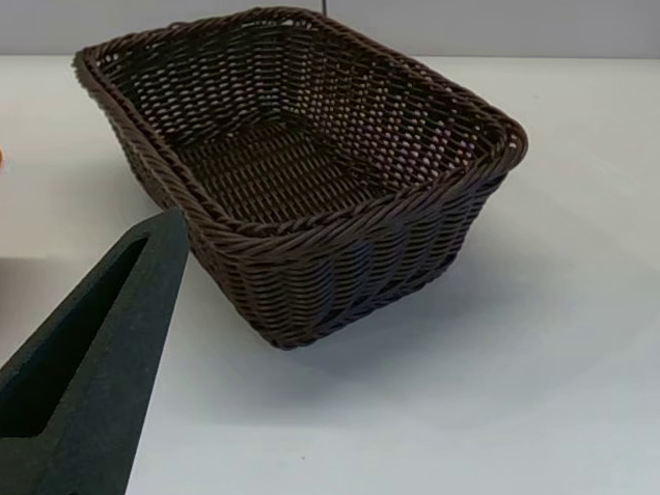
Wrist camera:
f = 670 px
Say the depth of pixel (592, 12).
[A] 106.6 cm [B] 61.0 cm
B
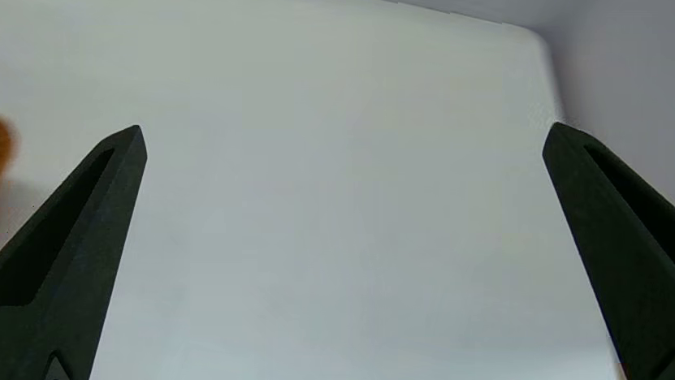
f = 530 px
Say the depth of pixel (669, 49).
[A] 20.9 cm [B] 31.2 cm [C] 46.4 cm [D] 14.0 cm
C
